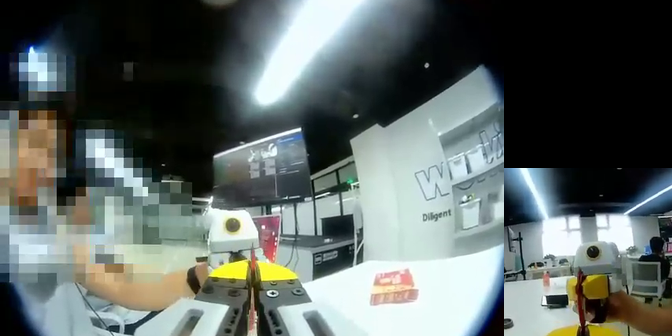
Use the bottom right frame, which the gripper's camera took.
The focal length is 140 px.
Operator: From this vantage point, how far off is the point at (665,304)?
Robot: Around 232.7 cm.
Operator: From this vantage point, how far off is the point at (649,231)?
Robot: Around 573.3 cm.
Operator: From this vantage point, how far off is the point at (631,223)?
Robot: Around 569.8 cm.
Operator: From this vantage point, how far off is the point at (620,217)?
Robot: Around 568.9 cm.
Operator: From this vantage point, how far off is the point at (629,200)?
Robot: Around 434.6 cm.
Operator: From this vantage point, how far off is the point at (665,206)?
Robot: Around 482.9 cm.
